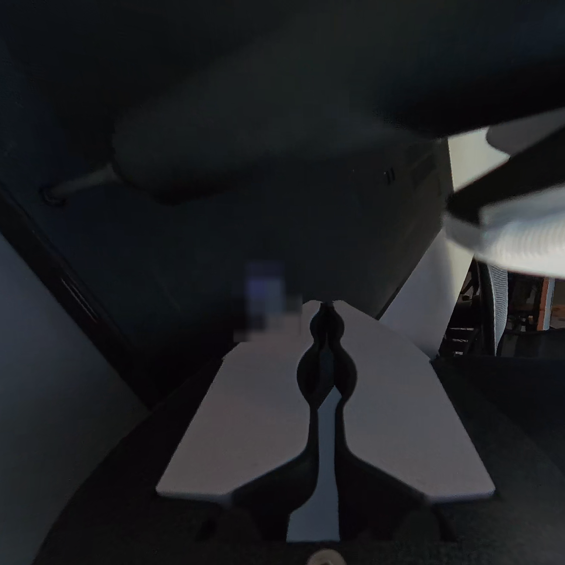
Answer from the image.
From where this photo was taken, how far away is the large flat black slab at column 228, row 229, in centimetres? 13 centimetres
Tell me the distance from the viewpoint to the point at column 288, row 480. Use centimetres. 6 centimetres
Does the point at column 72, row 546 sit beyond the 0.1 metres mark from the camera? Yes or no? No
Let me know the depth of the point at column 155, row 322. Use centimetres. 11 centimetres
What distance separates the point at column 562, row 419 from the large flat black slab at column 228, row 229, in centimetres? 31 centimetres
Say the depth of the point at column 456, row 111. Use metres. 0.04 metres
